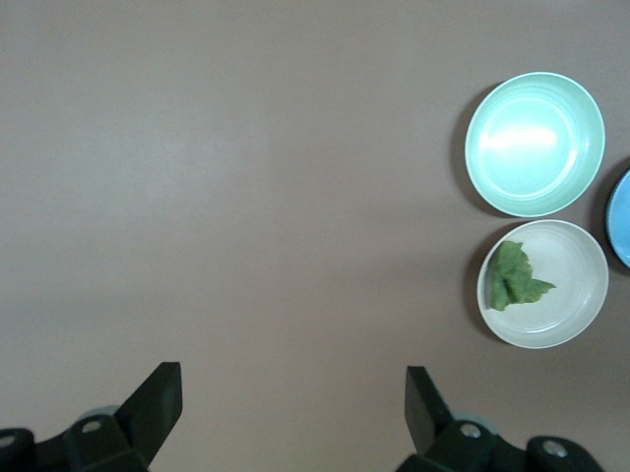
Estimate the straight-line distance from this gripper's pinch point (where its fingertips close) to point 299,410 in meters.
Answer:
0.489

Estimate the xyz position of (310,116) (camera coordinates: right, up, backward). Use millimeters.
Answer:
(-11, 174, -535)

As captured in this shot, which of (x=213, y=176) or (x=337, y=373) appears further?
(x=337, y=373)

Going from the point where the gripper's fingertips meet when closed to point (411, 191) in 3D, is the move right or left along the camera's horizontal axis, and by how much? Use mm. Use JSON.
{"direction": "right", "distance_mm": 147}

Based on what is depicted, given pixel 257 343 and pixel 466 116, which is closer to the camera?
pixel 466 116

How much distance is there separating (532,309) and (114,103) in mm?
682

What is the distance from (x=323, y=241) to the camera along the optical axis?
56.5 cm

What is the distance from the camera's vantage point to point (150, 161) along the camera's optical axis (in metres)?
0.539

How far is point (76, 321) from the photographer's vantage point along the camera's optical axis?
572 millimetres

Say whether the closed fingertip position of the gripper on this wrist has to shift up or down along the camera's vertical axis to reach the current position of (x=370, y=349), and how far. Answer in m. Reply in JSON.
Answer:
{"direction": "down", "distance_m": 0.108}

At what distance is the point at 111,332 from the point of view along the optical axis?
577 mm

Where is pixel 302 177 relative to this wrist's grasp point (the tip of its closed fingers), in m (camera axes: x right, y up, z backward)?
(-0.012, 0.152, -0.384)

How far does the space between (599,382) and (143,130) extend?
805 millimetres

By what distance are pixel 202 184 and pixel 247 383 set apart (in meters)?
0.315

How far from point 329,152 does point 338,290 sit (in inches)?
8.03

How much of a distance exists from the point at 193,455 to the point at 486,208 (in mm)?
604

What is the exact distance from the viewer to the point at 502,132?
0.541 m

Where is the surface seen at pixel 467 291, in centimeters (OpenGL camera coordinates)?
(22.9, -7.9, -58.5)

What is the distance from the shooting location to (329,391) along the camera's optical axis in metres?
0.603

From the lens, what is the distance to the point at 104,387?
59.1 centimetres

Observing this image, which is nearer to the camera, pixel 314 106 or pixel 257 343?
pixel 314 106

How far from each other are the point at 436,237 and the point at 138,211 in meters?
0.439

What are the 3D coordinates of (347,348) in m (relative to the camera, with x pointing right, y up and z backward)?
(0.046, -0.168, -0.592)

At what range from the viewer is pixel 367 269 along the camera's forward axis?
22.59 inches

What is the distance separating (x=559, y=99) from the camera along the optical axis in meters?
0.531
